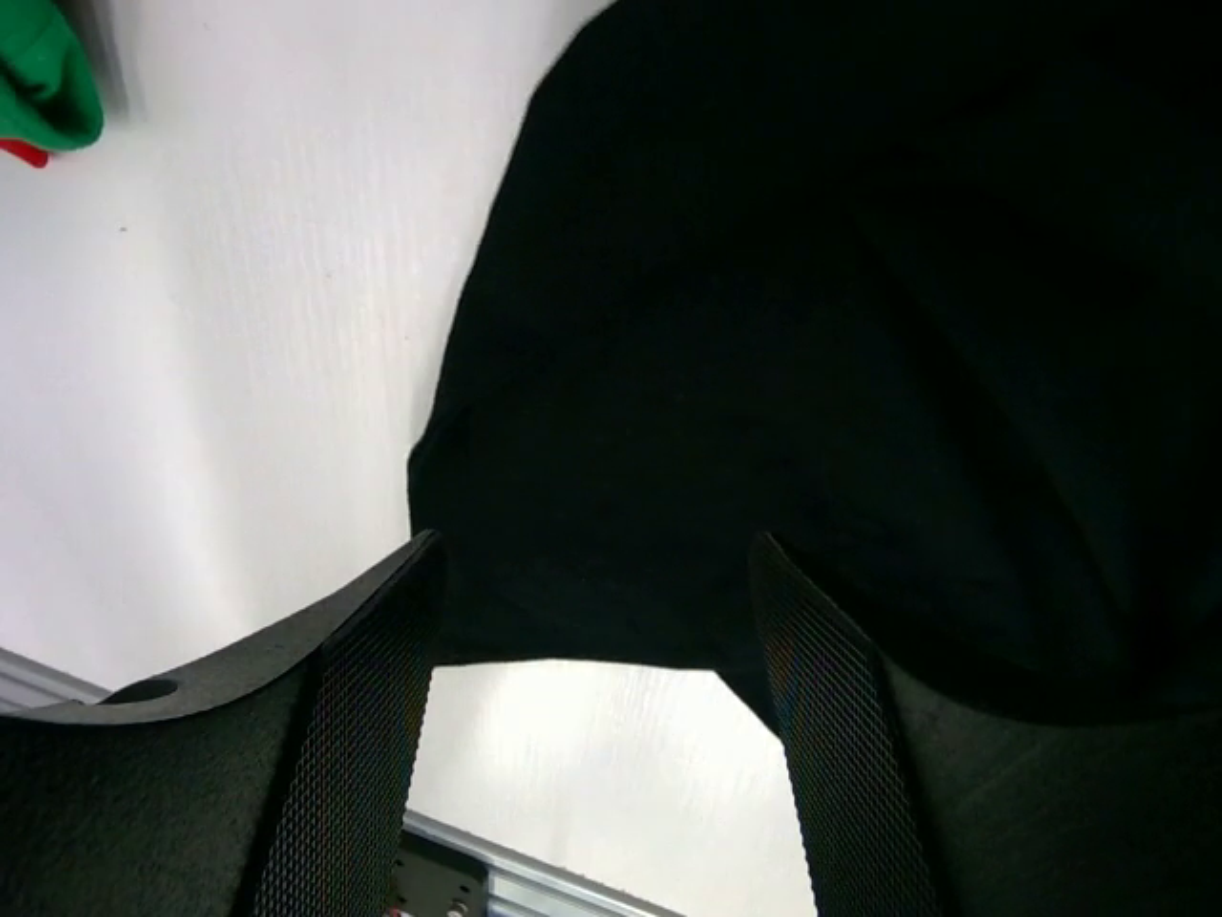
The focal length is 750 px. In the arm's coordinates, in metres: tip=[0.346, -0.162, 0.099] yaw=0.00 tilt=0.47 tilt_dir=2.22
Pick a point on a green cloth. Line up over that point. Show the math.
Green cloth: at (48, 94)
Where the gripper would land: (680, 396)
Offset right in the picture ≈ -0.182 m
Offset up in the picture ≈ 0.077 m
Picture right, in the arm's axes = (cos(yaw), sin(yaw)) = (cos(0.00), sin(0.00)) = (1.000, 0.000)
Picture up, in the arm's axes = (-sin(yaw), cos(yaw)) = (0.000, 1.000)
Move = offset right × picture right + offset up × picture up = -0.182 × (1.000, 0.000) + 0.077 × (0.000, 1.000) = (-0.182, 0.077) m
Goal = tip + move = (0.346, -0.162) + (-0.182, 0.077) = (0.164, -0.085) m
Distance to move = √((-0.182)² + 0.077²) = 0.198 m
Lined up before moving (within 0.02 m)? 0.198 ≥ 0.02, so no
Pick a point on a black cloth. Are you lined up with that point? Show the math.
Black cloth: at (846, 277)
Where the gripper would land: (680, 396)
Offset right in the picture ≈ 0.041 m
Offset up in the picture ≈ 0.039 m
Picture right, in the arm's axes = (cos(yaw), sin(yaw)) = (cos(0.00), sin(0.00)) = (1.000, 0.000)
Picture up, in the arm's axes = (-sin(yaw), cos(yaw)) = (0.000, 1.000)
Move = offset right × picture right + offset up × picture up = 0.041 × (1.000, 0.000) + 0.039 × (0.000, 1.000) = (0.041, 0.039) m
Goal = tip + move = (0.346, -0.162) + (0.041, 0.039) = (0.387, -0.123) m
Distance to move = √(0.041² + 0.039²) = 0.057 m
Lined up (within 0.02 m)? 0.057 ≥ 0.02, so no
